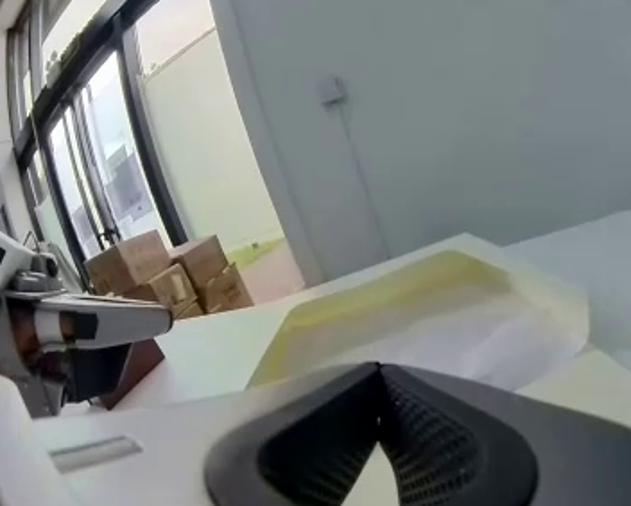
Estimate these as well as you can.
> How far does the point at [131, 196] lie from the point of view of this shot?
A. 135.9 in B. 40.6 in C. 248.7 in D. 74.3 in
D.
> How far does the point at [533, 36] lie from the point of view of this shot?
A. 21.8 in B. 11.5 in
A.
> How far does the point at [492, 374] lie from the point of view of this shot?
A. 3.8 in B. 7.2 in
B.
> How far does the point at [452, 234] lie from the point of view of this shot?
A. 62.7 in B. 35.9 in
B.
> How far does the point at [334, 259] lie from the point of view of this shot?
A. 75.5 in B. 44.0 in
B.
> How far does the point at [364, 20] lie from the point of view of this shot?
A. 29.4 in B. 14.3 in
A.
